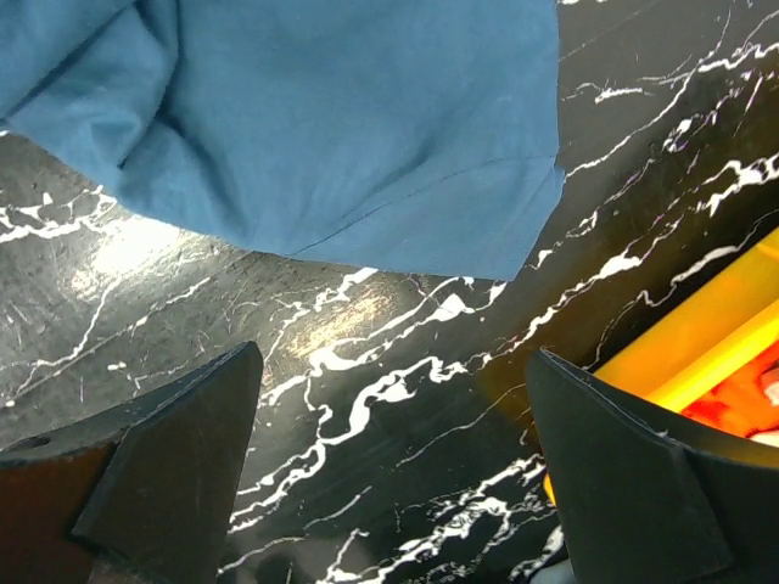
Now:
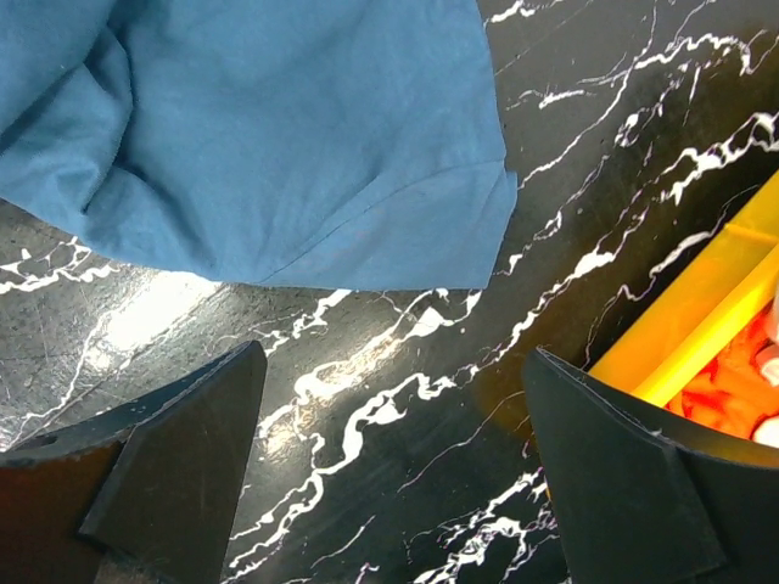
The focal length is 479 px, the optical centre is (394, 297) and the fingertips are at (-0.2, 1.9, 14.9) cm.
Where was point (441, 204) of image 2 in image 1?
[485, 195]
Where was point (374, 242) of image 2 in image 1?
[411, 226]
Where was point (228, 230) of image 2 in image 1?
[265, 199]
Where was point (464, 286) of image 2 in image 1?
[492, 277]
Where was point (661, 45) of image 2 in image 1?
[729, 50]
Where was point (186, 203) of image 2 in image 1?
[224, 166]
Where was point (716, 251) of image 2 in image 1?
[742, 268]
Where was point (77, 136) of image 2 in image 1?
[119, 85]
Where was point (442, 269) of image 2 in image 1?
[475, 258]
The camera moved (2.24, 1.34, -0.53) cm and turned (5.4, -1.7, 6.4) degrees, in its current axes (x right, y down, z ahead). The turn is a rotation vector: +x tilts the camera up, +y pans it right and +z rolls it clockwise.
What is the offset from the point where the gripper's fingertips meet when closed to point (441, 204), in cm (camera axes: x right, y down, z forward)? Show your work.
Same point in image 1: (485, 195)
Lens distortion: small
With the camera's turn undone = (485, 195) rotated by (-5.4, 1.7, -6.4) degrees = (489, 231)
Disparity in x = 489 − 441 = 48 px
Pixels from centre = 489 − 394 = 95 px
Depth = (focal length × move right − pixels from centre × move ahead) ÷ disparity = (479 × 2.24 − 95 × (-0.53)) ÷ 48 = (1072.96 − (-50.35)) ÷ 48 = 1123.31 ÷ 48 = 23.4 cm
Right of the camera = (x − centre x) × depth ÷ focal length = (441 − 394) × 23.4 ÷ 479 = 2.3 cm
Down from the camera = (y − centre y) × depth ÷ focal length = (204 − 297) × 23.4 ÷ 479 = -4.5 cm
From the fingertips = (right, down, depth) − fingertips = (2.3, -4.5, 23.4) − (-0.2, 1.9, 14.9) = (2.5, -6.4, 8.5) cm
Would the fingertips close on that exact spot? no
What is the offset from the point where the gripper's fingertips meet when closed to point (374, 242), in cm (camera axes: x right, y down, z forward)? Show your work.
Same point in image 1: (411, 226)
Lens distortion: small
With the camera's turn undone = (411, 226) rotated by (-5.4, 1.7, -6.4) degrees = (420, 269)
Disparity in x = 420 − 374 = 46 px
Pixels from centre = 420 − 394 = 26 px
Depth = (focal length × move right − pixels from centre × move ahead) ÷ disparity = (479 × 2.24 − 26 × (-0.53)) ÷ 46 = (1072.96 − (-13.78)) ÷ 46 = 1086.74 ÷ 46 = 23.6 cm
Right of the camera = (x − centre x) × depth ÷ focal length = (374 − 394) × 23.6 ÷ 479 = -1.0 cm
Down from the camera = (y − centre y) × depth ÷ focal length = (242 − 297) × 23.6 ÷ 479 = -2.7 cm
From the fingertips = (right, down, depth) − fingertips = (-1.0, -2.7, 23.6) − (-0.2, 1.9, 14.9) = (-0.8, -4.6, 8.7) cm
Would the fingertips close on that exact spot? no
